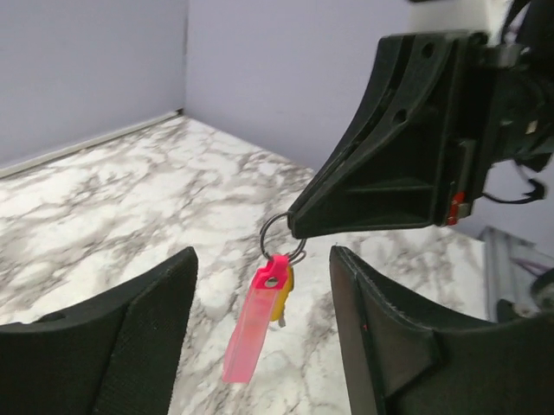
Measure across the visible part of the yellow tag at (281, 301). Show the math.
True span: about 3.4 cm
Edge pixels: (274, 321), (293, 270)
Apparent span = sqrt((293 - 274)^2 + (321 - 270)^2) = 54 px
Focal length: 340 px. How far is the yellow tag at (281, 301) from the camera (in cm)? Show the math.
Distance from the camera = focal length * true span / apparent span = 340 * 3.4 / 54 = 21.4 cm
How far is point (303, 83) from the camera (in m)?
0.70
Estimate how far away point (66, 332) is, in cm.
5.8
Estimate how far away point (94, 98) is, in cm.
62.6
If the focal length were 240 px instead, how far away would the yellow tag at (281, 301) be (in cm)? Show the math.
Distance from the camera = focal length * true span / apparent span = 240 * 3.4 / 54 = 15.1 cm
